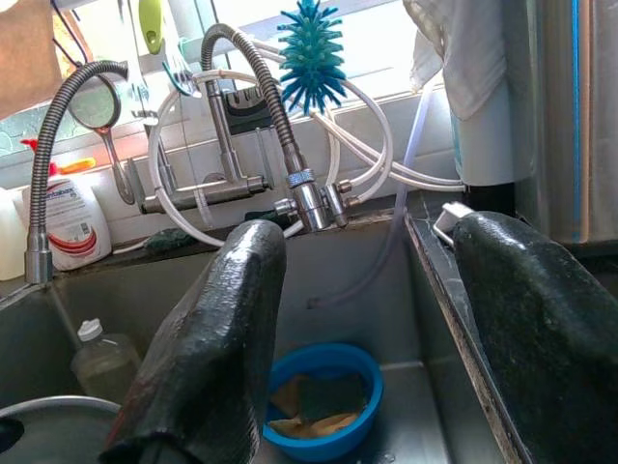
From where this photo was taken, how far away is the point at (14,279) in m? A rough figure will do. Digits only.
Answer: 0.60
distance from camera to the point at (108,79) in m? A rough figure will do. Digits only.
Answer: 0.54
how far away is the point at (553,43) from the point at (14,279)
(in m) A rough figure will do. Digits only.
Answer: 0.74
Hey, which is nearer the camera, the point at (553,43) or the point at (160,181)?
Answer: point at (553,43)
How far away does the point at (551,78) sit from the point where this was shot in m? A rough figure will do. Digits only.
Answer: 0.25
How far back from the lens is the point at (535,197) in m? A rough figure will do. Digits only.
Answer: 0.29
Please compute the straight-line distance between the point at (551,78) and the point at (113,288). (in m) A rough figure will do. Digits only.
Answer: 0.56
